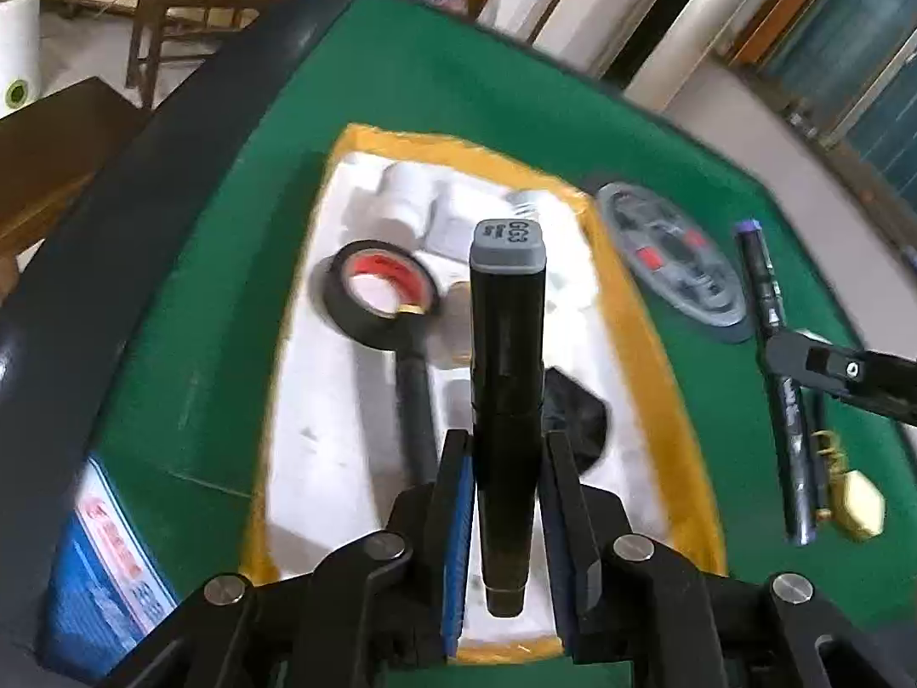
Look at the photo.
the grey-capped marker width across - 1.3 cm
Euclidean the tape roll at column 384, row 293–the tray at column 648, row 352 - 14.8 cm
